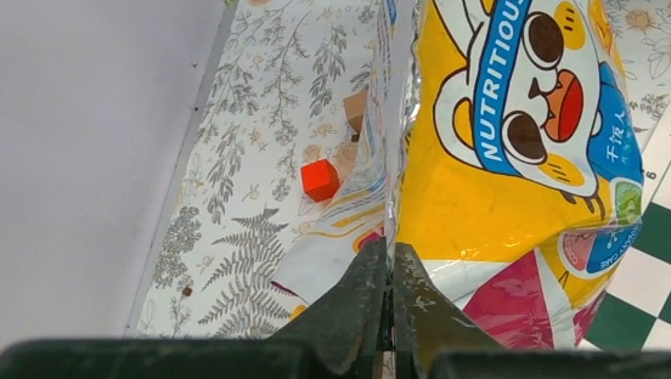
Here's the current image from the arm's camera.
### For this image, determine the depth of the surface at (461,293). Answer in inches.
6.6 inches

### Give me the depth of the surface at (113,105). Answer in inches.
20.0 inches

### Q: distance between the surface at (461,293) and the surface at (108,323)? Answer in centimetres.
42.5 centimetres

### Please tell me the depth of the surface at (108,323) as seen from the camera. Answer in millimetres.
502 millimetres

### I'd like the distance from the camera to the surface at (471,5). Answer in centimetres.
20.8 centimetres

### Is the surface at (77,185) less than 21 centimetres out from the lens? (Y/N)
N

